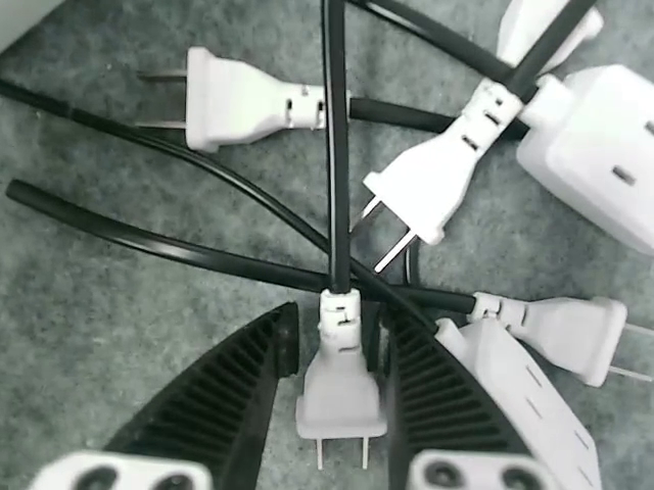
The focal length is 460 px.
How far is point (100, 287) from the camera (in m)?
0.123
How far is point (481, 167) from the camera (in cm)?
12.8
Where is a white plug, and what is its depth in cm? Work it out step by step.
Position in the image: (337, 392)
Opposite edges: (336, 295), (341, 438)
Size in pixels = √((341 − 336)² + (438 − 295)²) = 143 px
Actual size ≈ 3.4 cm
Depth = focal length × actual size / size in pixels = 460 × 3.4 / 143 = 10.9 cm
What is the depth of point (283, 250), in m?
0.126
